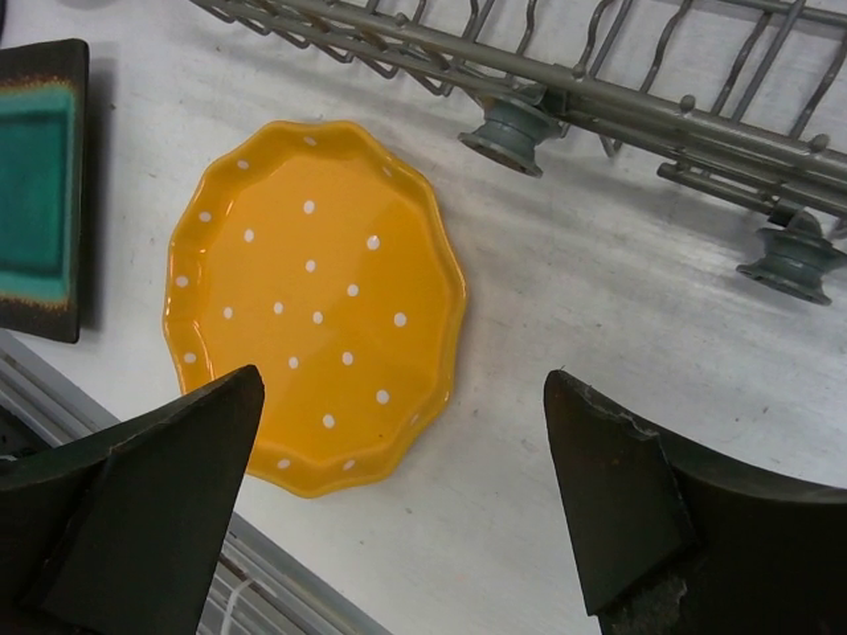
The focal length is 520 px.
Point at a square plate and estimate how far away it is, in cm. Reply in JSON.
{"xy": [41, 172], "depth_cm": 38.7}
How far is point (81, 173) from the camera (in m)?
0.350
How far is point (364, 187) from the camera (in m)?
0.266
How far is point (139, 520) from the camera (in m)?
0.086
